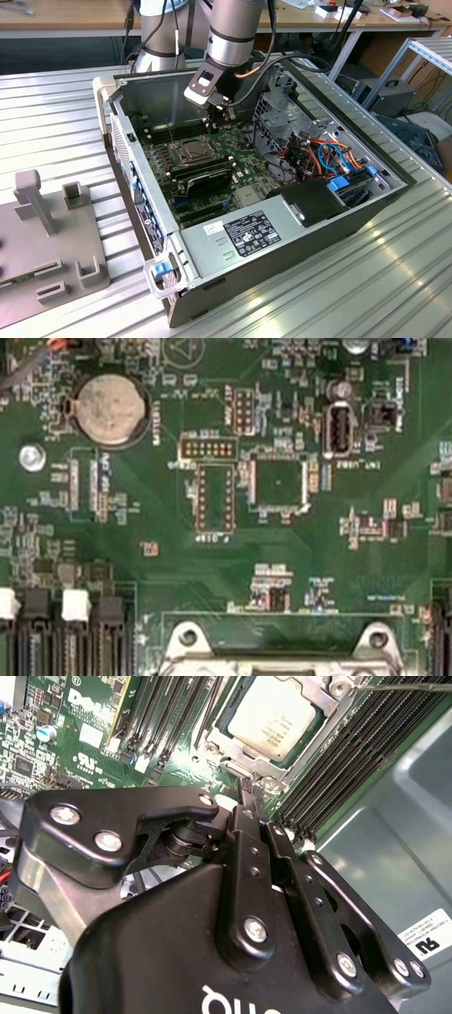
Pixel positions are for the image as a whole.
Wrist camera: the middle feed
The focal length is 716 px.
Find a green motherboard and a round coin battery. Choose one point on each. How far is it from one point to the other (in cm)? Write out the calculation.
Green motherboard: at (285, 489), depth ≈ 21.4 cm
Round coin battery: at (108, 407), depth ≈ 20.7 cm
Gap in the image plane ≈ 5.7 cm
Depth gap = 21.4 - 20.7 = 0.7 cm
Straight-line distance = √(gap in the image plane² + depth gap²) = √(5.7² + 0.7²) = 5.7 cm
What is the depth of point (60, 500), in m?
0.213
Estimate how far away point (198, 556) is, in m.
0.214
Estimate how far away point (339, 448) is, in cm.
20.1
